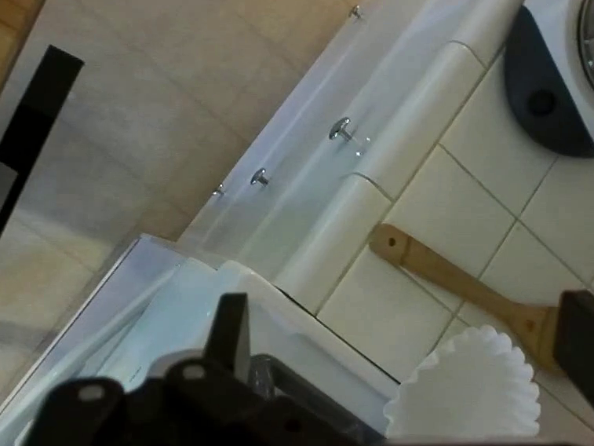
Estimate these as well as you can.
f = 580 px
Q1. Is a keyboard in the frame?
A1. No.

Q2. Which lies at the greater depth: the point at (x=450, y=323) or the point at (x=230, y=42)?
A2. The point at (x=230, y=42).

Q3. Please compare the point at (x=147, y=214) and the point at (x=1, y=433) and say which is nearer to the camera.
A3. The point at (x=1, y=433).

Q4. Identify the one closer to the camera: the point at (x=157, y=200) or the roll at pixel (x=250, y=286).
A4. Can't see any roll.

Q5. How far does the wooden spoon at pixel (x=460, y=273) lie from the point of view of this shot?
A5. 50.6 cm.

